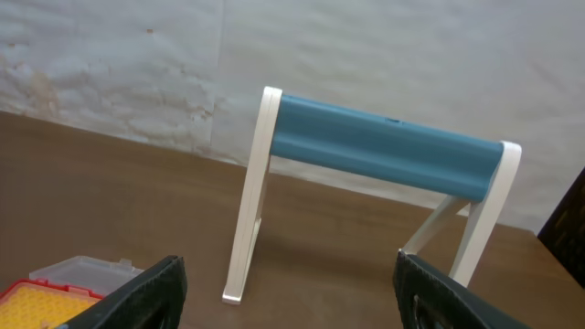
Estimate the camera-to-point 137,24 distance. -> Point 137,24 has a depth from the camera of 583 millimeters.
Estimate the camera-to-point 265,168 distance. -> Point 265,168 has a depth from the camera of 352 millimeters.
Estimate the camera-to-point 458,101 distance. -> Point 458,101 has a depth from the camera of 610 millimeters.
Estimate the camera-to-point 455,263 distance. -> Point 455,263 has a depth from the camera of 384 millimeters.
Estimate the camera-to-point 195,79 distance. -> Point 195,79 has a depth from the camera of 624 millimeters.
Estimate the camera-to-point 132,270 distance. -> Point 132,270 has a depth from the camera of 418 millimeters.
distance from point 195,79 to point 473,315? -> The vector from point 195,79 to point 473,315 has a length of 646 millimeters.
